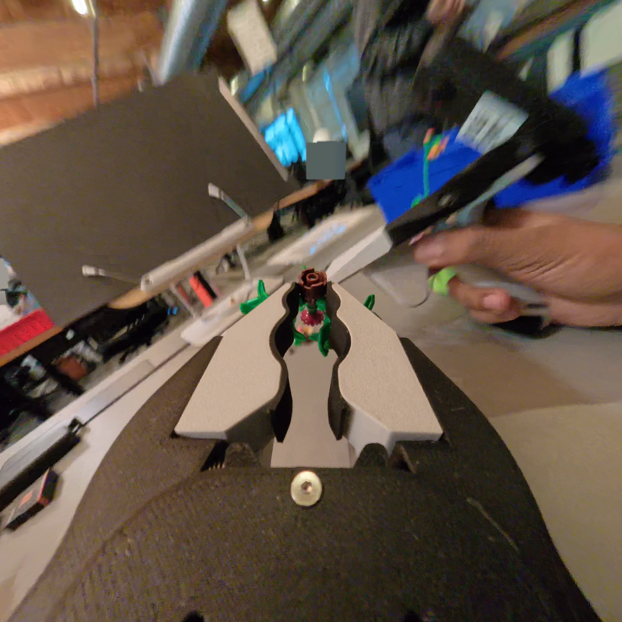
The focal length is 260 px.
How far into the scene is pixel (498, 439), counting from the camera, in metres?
roughly 0.063 metres

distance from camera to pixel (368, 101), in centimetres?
roughly 132.9 centimetres

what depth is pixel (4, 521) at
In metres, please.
roughly 0.296 metres

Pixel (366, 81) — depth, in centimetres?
roughly 122.3 centimetres

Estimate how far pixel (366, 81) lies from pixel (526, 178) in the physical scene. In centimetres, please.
roughly 143.2 centimetres

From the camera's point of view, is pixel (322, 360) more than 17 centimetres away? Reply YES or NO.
YES

